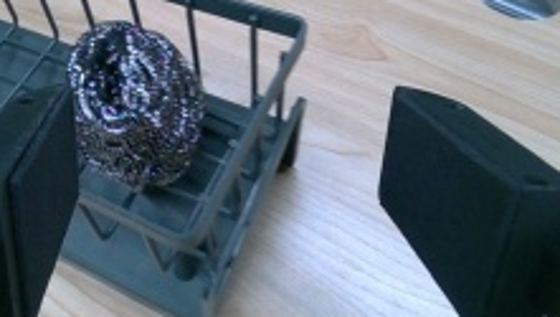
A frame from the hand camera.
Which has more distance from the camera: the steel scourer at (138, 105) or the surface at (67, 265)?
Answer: surface at (67, 265)
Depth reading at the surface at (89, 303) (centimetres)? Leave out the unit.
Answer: 24.1
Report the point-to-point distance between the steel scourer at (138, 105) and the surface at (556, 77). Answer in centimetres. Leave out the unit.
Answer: 23.4
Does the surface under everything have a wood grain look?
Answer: Yes, it does.
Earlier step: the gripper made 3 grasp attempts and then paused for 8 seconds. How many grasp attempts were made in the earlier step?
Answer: 3 attempts
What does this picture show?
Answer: A shiny metallic scourer sits in a dark wire rack on a light wooden surface, with the black jaws of a gripper on either side of the view.
